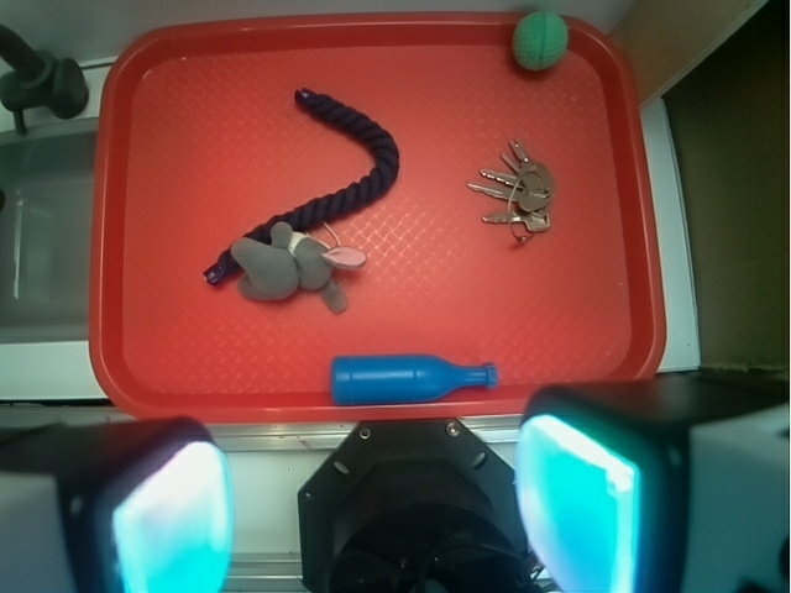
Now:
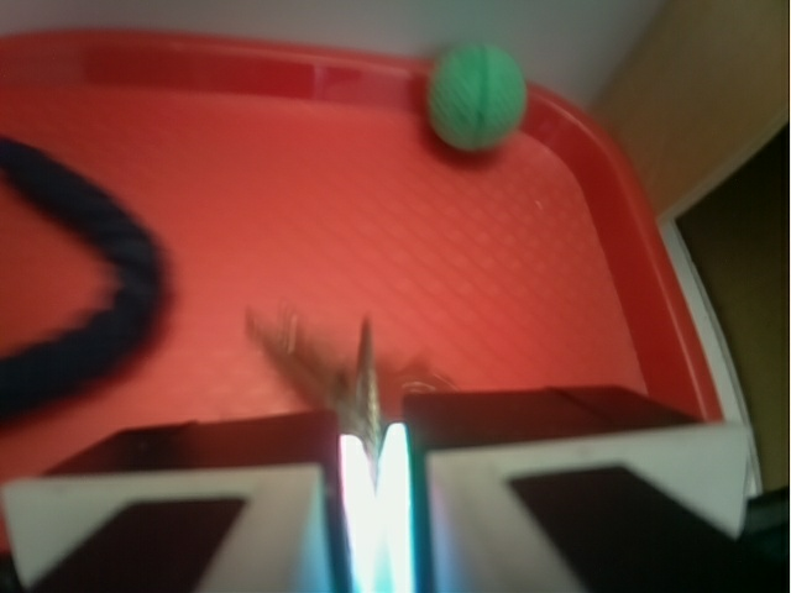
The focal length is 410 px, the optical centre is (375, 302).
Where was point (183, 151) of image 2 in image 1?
[385, 85]
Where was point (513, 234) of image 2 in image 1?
[557, 117]
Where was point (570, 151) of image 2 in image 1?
[597, 62]
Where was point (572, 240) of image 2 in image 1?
[591, 119]
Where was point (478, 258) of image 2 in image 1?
[536, 133]
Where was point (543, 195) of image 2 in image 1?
[577, 92]
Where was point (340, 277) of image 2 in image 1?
[467, 147]
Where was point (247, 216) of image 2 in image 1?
[422, 119]
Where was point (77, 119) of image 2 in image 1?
[328, 71]
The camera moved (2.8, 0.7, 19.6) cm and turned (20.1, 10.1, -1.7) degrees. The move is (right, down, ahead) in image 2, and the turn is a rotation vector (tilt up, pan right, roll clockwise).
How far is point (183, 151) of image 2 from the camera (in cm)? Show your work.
Same point in image 1: (385, 85)
Lens distortion: small
With the camera's turn undone = (385, 85) rotated by (-20.1, -10.1, 1.7) degrees = (318, 244)
Disparity in x = 318 - 183 = 135 px
Pixels from centre = 318 - 375 = -57 px
Depth = (focal length * move right - pixels from centre * move ahead) / disparity = (410 * 2.8 - (-57) * 19.6) / 135 = (1148 - (-1117.2)) / 135 = 2265.2 / 135 = 16.8 cm
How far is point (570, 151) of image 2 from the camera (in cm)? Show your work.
Same point in image 1: (597, 62)
Lens distortion: too large to triangulate
Depth by eye: about 19.3 cm
